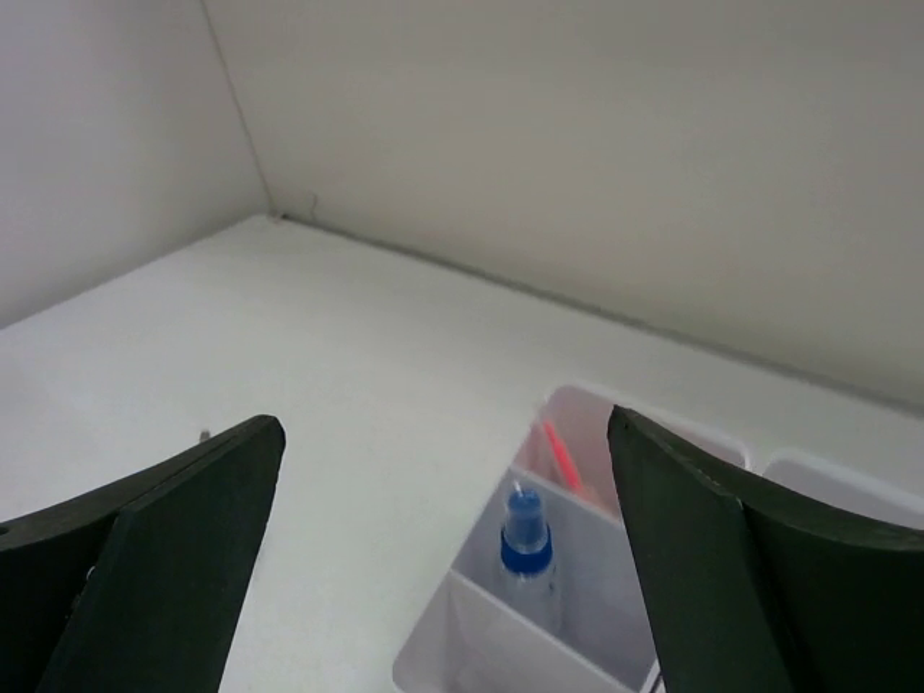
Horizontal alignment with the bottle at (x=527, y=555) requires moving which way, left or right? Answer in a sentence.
In the photo, the bottle at (x=527, y=555) is found to the right of the gripper.
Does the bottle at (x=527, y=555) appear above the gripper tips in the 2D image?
No.
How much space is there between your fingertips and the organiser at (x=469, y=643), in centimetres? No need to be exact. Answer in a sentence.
The separation between the fingertips and the organiser at (x=469, y=643) measures 17 cm.
